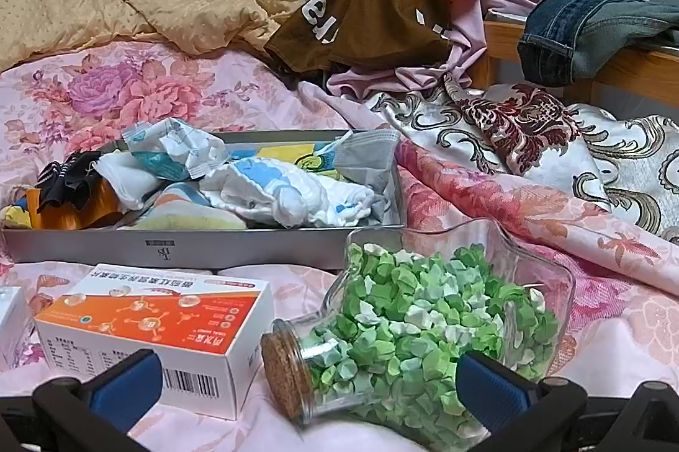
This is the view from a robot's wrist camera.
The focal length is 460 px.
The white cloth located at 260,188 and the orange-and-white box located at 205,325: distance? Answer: 13.6 cm.
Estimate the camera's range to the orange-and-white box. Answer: 23.6 cm.
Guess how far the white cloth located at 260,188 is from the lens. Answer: 34.1 cm.
